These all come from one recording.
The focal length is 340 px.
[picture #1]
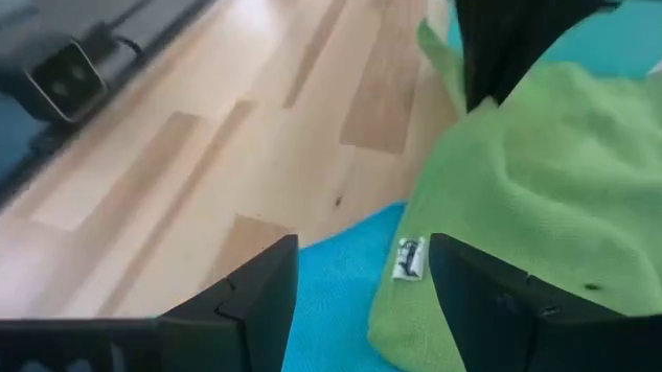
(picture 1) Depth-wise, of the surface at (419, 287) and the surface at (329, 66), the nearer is the surface at (419, 287).
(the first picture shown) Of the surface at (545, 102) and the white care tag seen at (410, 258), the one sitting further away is the surface at (545, 102).
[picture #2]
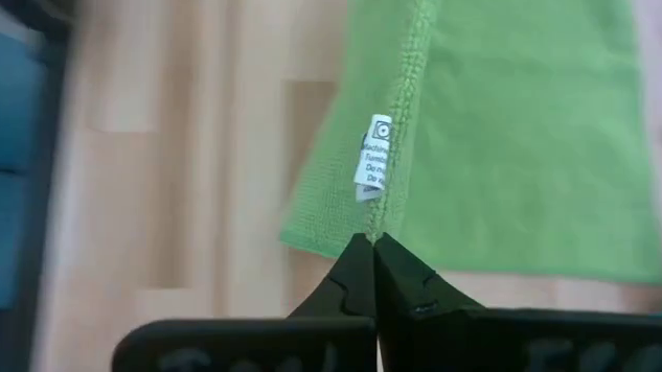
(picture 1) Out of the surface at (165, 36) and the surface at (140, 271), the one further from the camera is the surface at (165, 36).
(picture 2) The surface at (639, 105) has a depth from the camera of 0.247m.
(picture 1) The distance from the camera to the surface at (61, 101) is 0.232m.
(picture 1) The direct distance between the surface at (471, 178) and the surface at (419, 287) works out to 0.068m.
